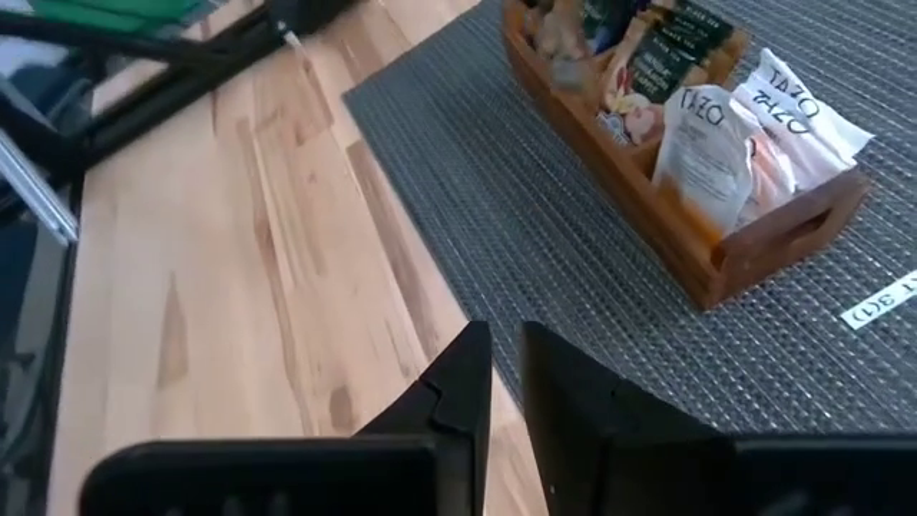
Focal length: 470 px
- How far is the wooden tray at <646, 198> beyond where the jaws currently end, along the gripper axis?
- 14.2 centimetres forward.
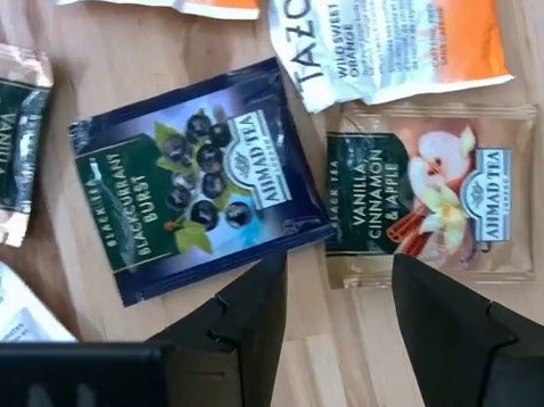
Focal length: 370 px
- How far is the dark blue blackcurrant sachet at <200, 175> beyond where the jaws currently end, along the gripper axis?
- 2.6 centimetres forward.
